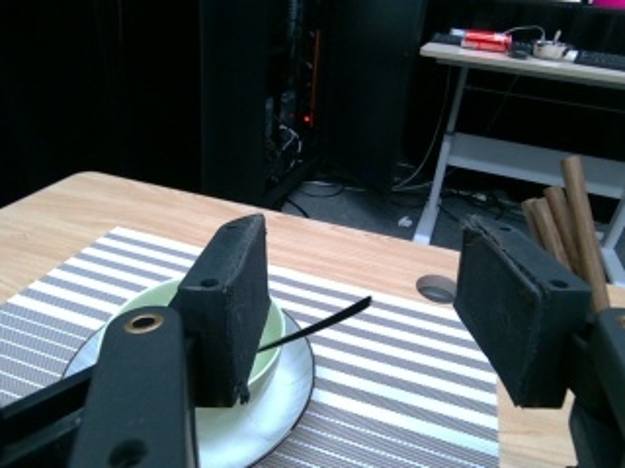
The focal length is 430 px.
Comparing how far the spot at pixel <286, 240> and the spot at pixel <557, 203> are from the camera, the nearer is the spot at pixel <557, 203>.
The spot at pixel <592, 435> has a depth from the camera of 63 mm.
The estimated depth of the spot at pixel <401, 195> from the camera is 2051 mm.
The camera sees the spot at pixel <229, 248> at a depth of 87 mm.
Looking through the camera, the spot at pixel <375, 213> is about 1892 mm away.
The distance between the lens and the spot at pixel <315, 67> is 1912 mm.
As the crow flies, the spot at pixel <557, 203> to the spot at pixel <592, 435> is 141 mm.
